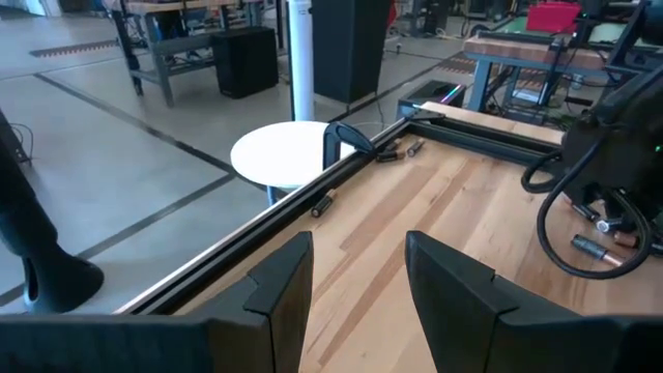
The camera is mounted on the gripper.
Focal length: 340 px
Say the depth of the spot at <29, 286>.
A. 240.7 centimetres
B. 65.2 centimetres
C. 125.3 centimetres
C
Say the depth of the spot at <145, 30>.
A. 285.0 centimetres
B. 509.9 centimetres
A
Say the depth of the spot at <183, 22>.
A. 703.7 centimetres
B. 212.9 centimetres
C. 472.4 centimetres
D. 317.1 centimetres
D
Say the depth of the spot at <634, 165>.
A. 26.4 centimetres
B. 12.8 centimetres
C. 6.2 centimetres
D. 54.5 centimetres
A
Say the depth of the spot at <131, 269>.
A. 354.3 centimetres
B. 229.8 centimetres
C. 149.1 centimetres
C
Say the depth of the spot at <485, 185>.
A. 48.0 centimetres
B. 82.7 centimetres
A
